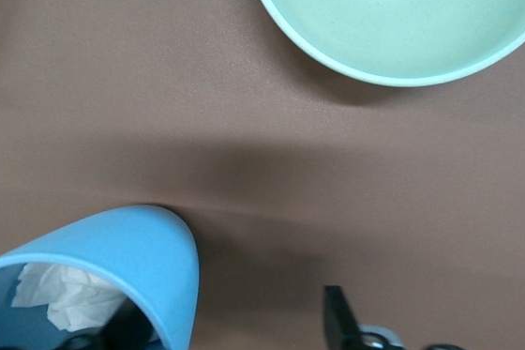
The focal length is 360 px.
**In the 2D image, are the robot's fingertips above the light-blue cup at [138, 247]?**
no

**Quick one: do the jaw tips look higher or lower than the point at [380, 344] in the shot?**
higher

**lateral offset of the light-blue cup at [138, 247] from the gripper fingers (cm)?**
3.5 cm left

